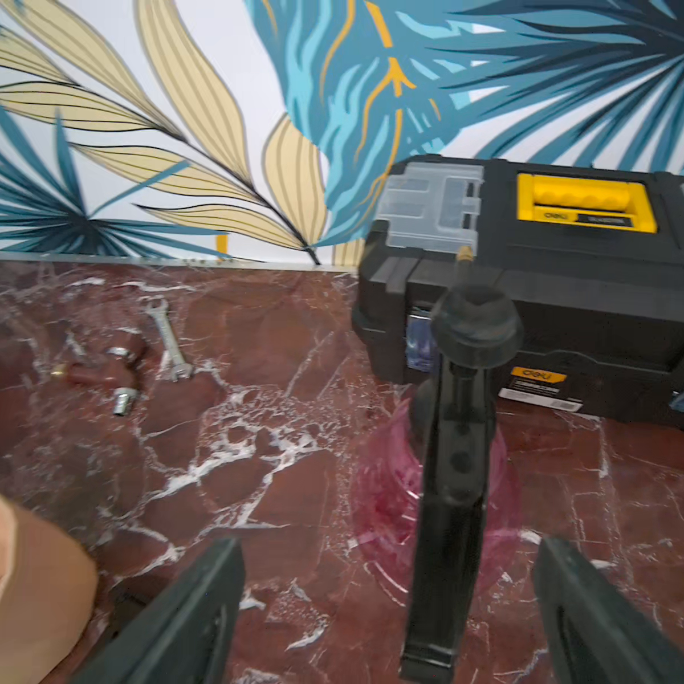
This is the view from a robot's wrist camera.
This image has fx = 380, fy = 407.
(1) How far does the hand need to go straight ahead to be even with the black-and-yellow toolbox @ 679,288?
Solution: The black-and-yellow toolbox @ 679,288 lies ahead of the gripper tips, along the gripper axis, by 23.0 centimeters.
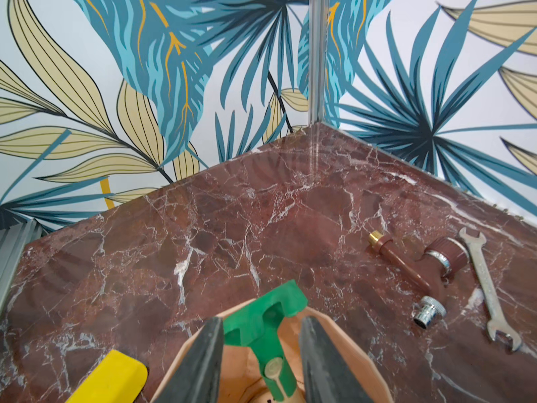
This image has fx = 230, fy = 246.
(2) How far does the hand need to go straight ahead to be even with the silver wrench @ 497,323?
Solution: The silver wrench @ 497,323 lies ahead of the gripper tips, along the gripper axis, by 9.6 centimeters.
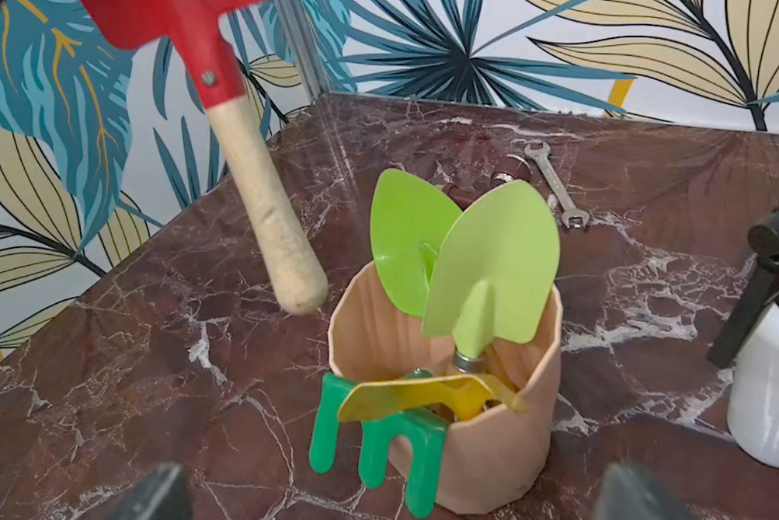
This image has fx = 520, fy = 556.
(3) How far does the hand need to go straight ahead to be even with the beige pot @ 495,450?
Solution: The beige pot @ 495,450 lies ahead of the gripper tips, along the gripper axis, by 12.7 centimeters.
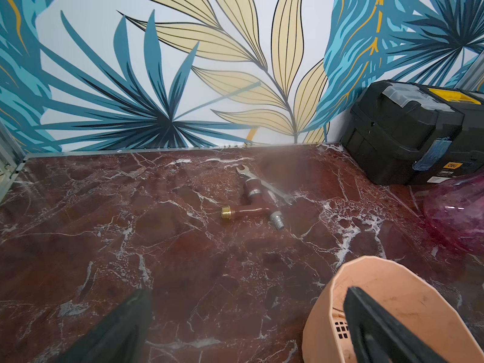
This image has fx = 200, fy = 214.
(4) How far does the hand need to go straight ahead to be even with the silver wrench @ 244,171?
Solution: The silver wrench @ 244,171 lies ahead of the gripper tips, along the gripper axis, by 35.9 centimeters.
